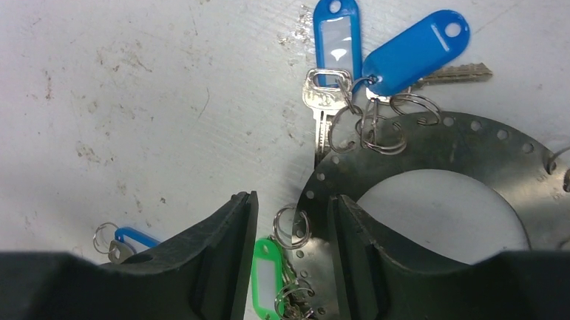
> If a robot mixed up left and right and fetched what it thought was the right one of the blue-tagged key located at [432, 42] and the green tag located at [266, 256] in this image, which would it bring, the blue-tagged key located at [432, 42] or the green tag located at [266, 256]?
the green tag
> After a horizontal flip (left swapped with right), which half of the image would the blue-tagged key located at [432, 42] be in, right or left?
left
